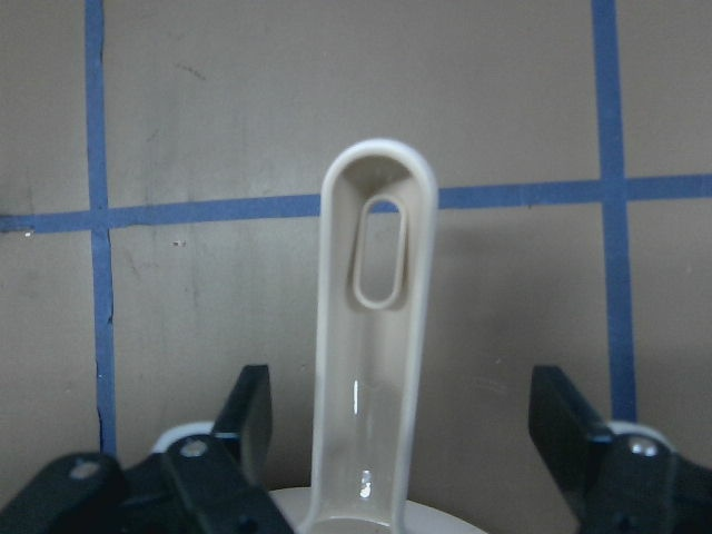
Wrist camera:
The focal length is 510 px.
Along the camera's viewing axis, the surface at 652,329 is 0.214m out.
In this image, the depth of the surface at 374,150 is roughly 0.181m.
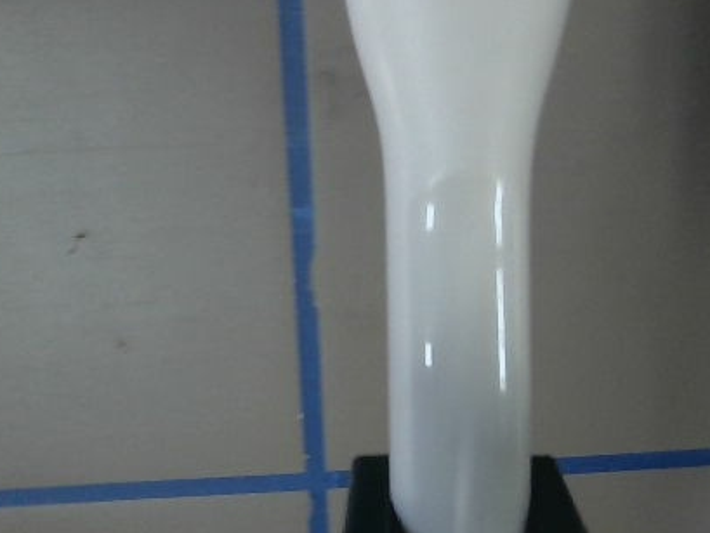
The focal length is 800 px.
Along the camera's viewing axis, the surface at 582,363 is 0.370m out.
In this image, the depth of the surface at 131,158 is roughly 0.332m.
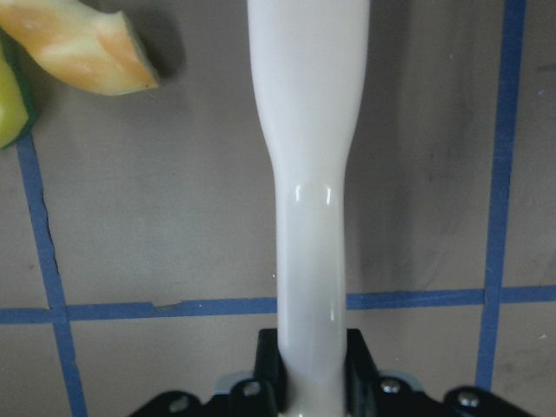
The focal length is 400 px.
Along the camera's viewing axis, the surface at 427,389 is 0.241m out.
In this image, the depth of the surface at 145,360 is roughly 0.237m.
